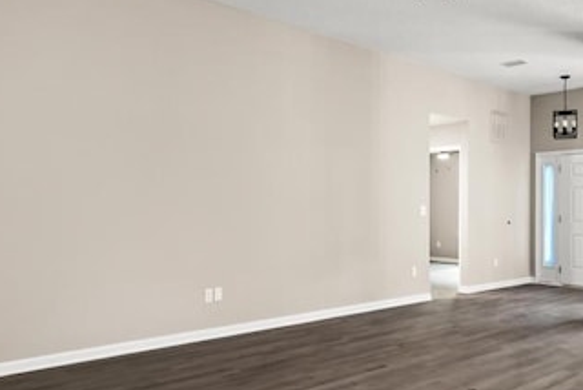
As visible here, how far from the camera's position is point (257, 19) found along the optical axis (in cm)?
569

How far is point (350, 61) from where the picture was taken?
6512 millimetres

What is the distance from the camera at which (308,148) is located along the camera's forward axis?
6.04 metres

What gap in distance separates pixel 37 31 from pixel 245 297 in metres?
2.93

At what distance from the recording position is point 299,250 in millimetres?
5892

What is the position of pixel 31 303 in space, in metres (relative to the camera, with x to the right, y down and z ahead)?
(-1.96, 0.83, 4.22)

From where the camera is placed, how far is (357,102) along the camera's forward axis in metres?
6.56

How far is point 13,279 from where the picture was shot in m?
4.15

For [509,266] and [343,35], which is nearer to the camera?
[343,35]

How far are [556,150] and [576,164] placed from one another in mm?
410

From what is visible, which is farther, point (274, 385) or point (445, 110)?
point (445, 110)

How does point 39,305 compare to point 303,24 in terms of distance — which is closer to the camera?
point 39,305

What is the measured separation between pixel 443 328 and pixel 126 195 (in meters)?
3.37

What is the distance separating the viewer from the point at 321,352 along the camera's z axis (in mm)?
4598

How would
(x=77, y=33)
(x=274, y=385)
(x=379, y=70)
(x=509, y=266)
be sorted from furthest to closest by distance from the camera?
1. (x=509, y=266)
2. (x=379, y=70)
3. (x=77, y=33)
4. (x=274, y=385)

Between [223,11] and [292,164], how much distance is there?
1.67 m

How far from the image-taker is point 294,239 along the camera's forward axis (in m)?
5.85

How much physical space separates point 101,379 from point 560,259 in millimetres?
7518

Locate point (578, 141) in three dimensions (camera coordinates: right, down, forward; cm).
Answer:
(464, -86, 850)

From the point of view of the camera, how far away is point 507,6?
519 cm

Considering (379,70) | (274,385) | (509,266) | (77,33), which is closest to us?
(274,385)

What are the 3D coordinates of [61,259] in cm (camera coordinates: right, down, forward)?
(-180, 52, 437)

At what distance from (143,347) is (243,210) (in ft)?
5.23
